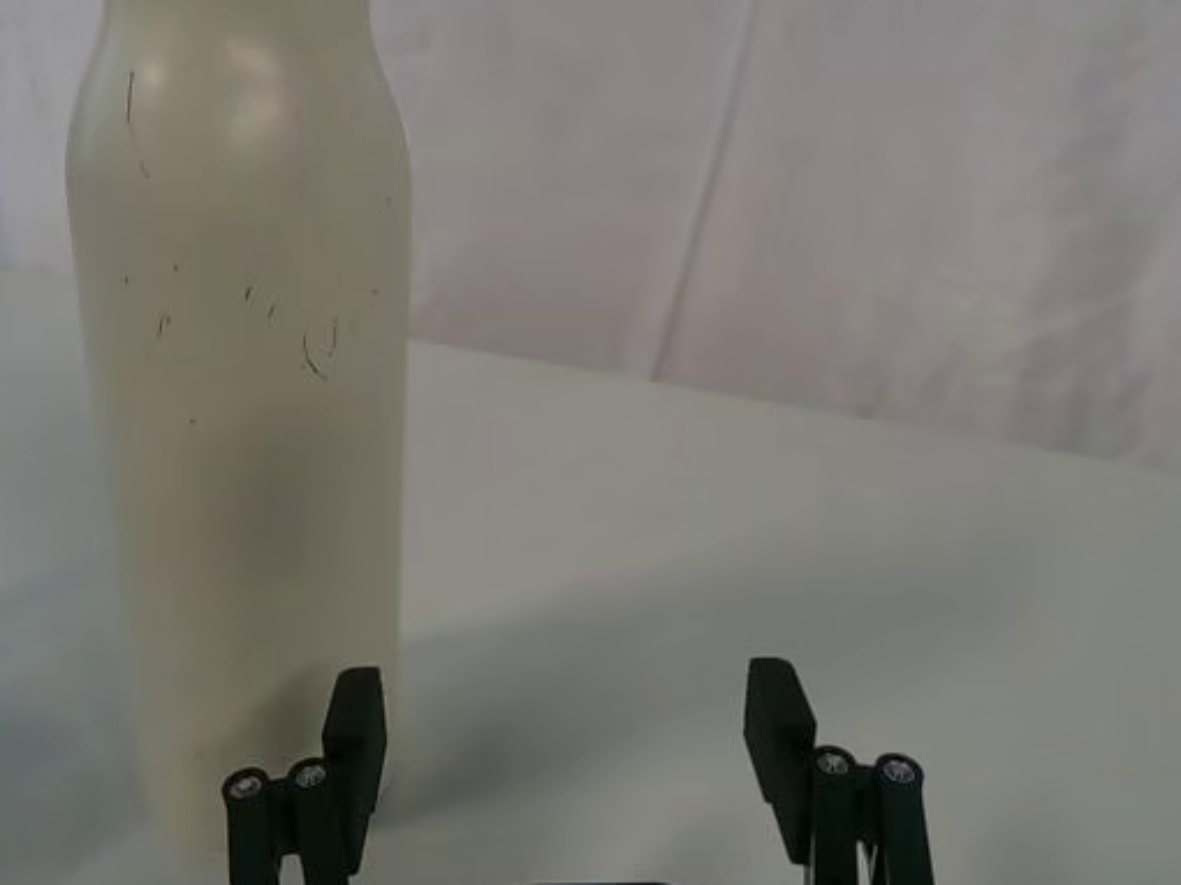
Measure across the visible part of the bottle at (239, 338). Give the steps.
Physical size: about 6.2 cm
Edges: (84, 338), (406, 338)
Apparent size = 406 - 84 = 322 px
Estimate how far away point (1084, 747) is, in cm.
27.7
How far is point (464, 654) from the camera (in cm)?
29.6
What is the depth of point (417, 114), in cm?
54.8
